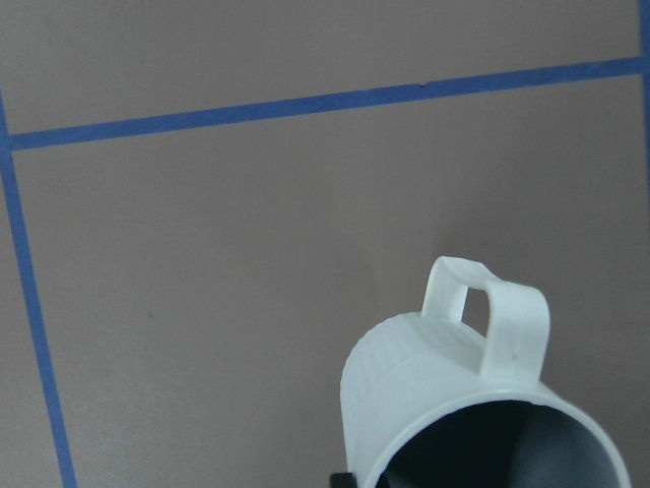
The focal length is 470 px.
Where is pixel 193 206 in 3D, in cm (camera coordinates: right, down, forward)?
(-8.3, -2.5, 29.6)

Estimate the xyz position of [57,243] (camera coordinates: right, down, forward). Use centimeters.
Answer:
(-17.3, -0.2, 30.4)

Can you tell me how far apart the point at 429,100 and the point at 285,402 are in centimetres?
21.0

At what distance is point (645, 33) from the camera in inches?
10.68

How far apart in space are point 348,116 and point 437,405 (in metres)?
0.18

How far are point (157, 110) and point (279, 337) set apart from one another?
0.525 feet

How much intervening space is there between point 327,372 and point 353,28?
0.694ft

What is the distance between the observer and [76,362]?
1.029 feet

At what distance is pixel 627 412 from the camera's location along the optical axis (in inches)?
11.75

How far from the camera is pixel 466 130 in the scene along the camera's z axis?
0.28 meters

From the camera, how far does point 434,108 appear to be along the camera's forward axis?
0.28 metres

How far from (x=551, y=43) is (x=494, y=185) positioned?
3.45 inches

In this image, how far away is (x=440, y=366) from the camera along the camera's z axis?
19.0cm

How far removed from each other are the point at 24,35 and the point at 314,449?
0.32m

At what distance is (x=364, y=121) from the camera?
11.21 inches

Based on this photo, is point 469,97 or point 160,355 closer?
point 469,97

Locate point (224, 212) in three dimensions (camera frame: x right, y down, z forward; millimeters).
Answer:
(-63, -21, 296)

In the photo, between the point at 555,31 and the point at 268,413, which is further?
the point at 268,413

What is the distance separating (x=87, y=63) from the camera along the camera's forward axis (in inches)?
11.37

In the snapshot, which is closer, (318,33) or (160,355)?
(318,33)

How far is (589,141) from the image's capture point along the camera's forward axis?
0.918 ft
